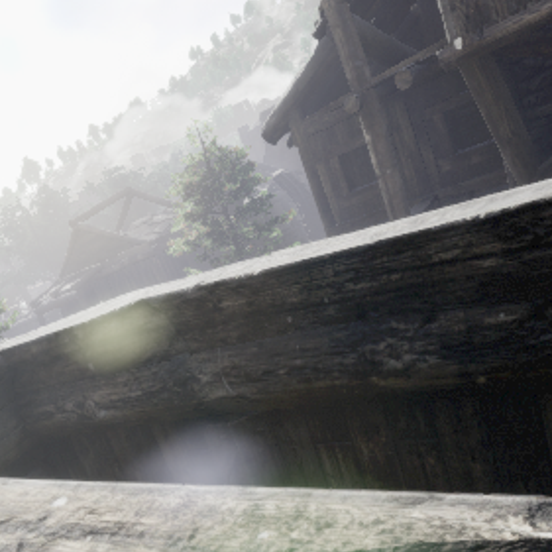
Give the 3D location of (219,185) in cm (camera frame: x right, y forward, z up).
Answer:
(-246, 2635, 344)

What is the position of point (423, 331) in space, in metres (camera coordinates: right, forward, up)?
(0.64, 3.04, -0.28)

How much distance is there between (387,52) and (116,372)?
483 inches

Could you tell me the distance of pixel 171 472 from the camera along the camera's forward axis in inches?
170

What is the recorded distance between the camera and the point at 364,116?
13242 millimetres

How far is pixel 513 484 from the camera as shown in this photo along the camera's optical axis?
3.32m

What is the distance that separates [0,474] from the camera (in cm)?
449

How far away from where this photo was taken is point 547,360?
111 inches

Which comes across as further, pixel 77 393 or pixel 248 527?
pixel 77 393

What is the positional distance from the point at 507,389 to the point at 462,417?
0.33 m

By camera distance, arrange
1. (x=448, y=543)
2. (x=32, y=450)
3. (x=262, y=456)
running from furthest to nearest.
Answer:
(x=32, y=450), (x=262, y=456), (x=448, y=543)

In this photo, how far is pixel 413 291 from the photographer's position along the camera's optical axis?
9.97ft

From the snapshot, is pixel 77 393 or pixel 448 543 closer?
pixel 448 543

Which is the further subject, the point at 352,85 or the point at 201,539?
the point at 352,85

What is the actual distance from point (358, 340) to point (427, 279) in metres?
0.43

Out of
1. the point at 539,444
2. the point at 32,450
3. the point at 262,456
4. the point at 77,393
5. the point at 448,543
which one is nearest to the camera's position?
the point at 448,543

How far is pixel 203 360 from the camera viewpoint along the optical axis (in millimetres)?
3646

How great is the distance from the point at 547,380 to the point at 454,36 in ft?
26.9

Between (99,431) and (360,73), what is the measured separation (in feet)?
33.5

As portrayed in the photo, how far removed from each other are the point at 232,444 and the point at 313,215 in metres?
30.1

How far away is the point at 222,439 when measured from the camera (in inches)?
150

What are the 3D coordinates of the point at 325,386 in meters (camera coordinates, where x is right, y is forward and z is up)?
(0.24, 3.32, -0.58)

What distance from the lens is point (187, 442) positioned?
412 centimetres
